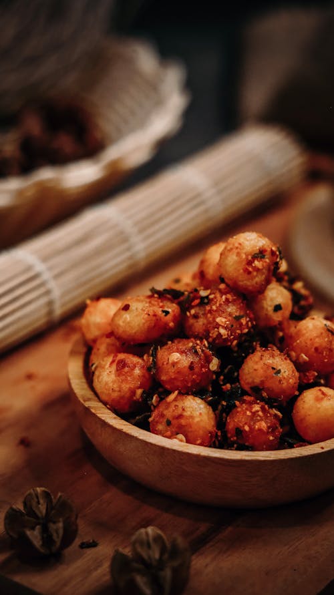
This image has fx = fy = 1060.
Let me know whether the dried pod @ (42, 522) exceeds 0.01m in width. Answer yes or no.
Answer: Yes
